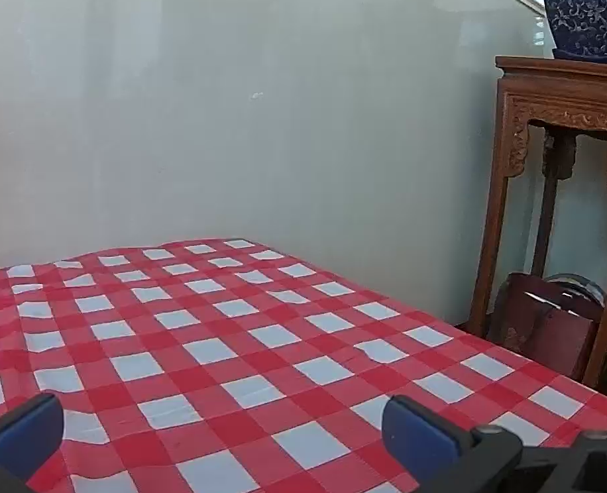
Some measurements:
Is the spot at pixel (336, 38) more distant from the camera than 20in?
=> yes
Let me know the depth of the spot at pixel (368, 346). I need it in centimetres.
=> Roughly 36.8cm.
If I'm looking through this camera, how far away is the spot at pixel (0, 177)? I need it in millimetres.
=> Approximately 478mm.
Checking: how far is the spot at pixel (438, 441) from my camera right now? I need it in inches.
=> The spot at pixel (438, 441) sits about 3.9in away.
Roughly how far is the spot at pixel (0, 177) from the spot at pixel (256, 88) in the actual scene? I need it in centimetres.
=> I get 35.7cm.
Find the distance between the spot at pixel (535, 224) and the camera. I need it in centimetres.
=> 113.7cm from the camera.
